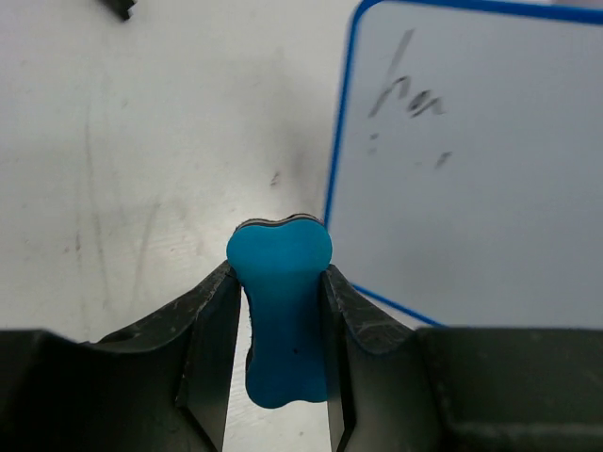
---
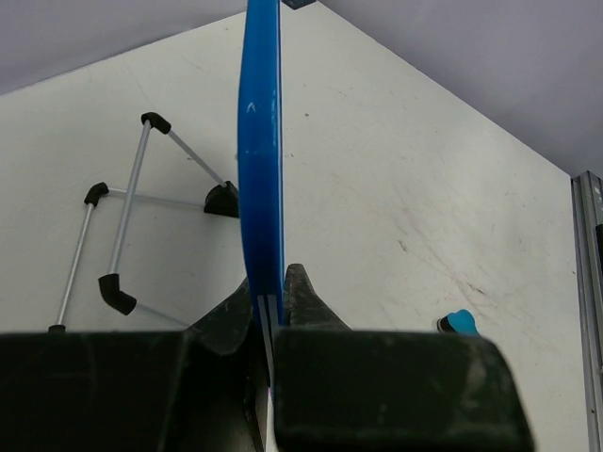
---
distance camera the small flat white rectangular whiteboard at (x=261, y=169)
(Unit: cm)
Looks like 5.9 cm.
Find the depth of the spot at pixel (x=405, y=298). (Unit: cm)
It's about 41.2 cm away.
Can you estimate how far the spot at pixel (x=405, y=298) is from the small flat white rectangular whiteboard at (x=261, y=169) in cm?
I'd say 38.6 cm.
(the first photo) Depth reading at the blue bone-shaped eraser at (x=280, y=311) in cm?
Depth: 13.5 cm.
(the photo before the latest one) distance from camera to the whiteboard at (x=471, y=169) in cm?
Roughly 21.1 cm from the viewpoint.
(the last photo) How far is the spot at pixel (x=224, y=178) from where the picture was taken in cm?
41.0 cm from the camera.
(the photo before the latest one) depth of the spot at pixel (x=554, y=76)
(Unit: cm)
Its depth is about 17.3 cm.
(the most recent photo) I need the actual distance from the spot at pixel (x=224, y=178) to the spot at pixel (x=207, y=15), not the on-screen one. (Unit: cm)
33.3 cm
